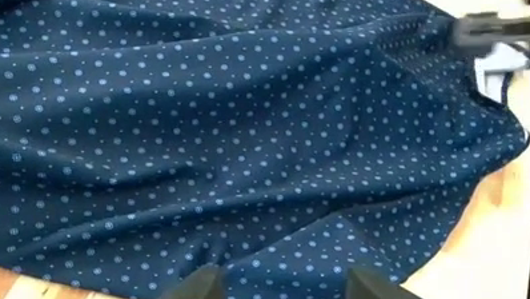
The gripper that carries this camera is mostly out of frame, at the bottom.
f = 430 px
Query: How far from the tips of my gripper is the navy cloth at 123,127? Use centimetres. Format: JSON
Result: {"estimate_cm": 23.3}
